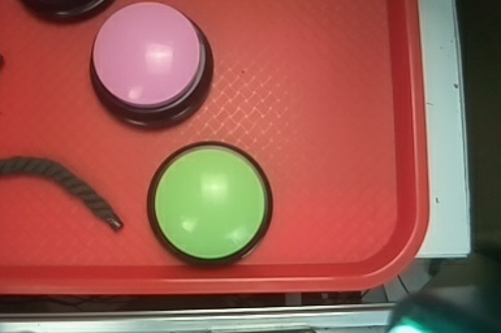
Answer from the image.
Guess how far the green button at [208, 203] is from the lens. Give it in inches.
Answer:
10.7 in.
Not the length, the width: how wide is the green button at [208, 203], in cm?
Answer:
7.8 cm.
